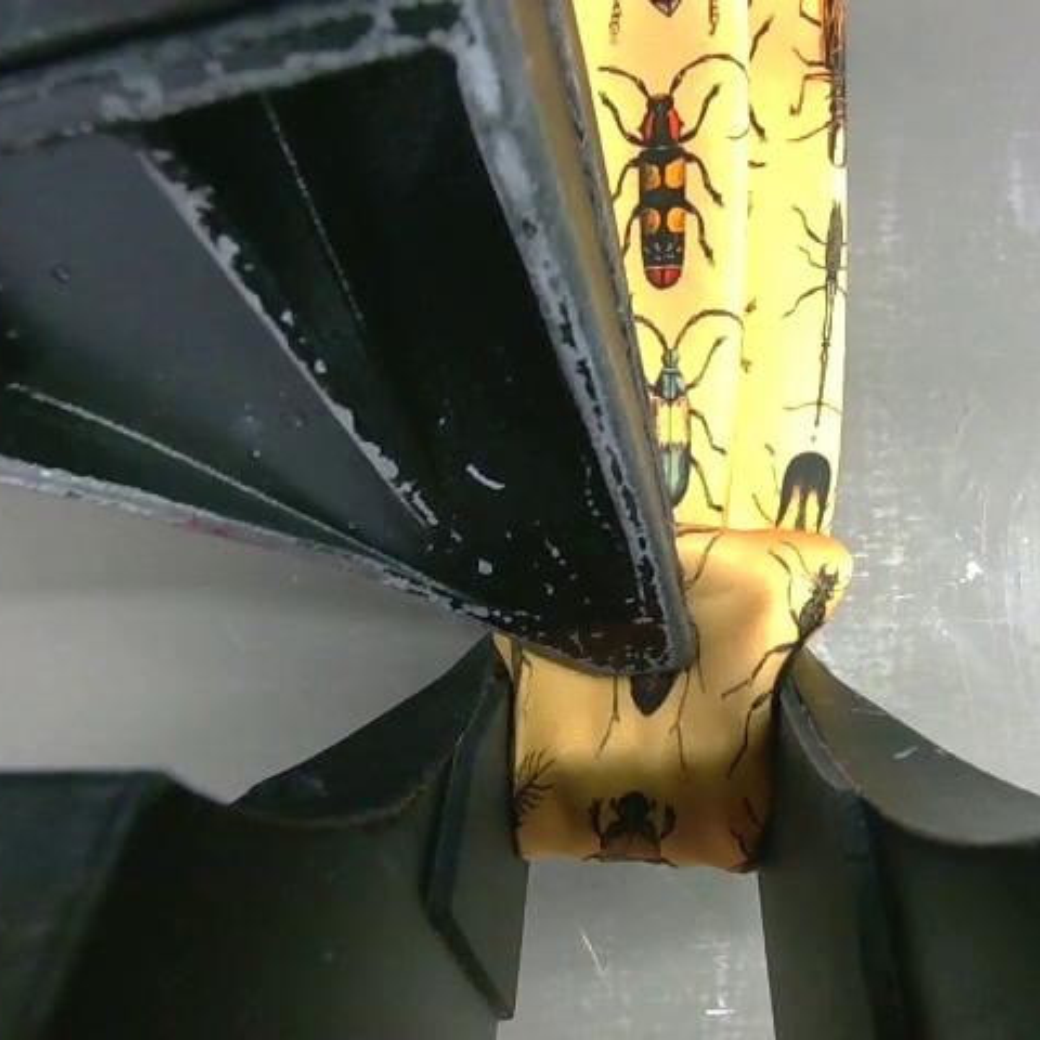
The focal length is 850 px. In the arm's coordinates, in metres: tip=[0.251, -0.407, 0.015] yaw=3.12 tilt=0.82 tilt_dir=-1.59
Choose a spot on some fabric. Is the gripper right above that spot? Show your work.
Fabric: at (720, 96)
Spot straight below the gripper: (642, 630)
Offset right in the image ~ 0.014 m
Offset up in the image ~ 0.087 m
Image right, in the arm's axes = (cos(yaw), sin(yaw)) = (cos(3.12), sin(3.12)) = (-1.000, 0.022)
Image up, in the arm's axes = (-sin(yaw), cos(yaw)) = (-0.022, -1.000)
Move = offset right * image right + offset up * image up = 0.014 * (-1.000, 0.022) + 0.087 * (-0.022, -1.000) = (-0.016, -0.087) m
Goal = tip + move = (0.251, -0.407) + (-0.016, -0.087) = (0.235, -0.494) m
Distance to move = sqrt((-0.016)**2 + (-0.087)**2) = 0.088 m
Lined up (within 0.02 m)? 0.088 >= 0.02, so no
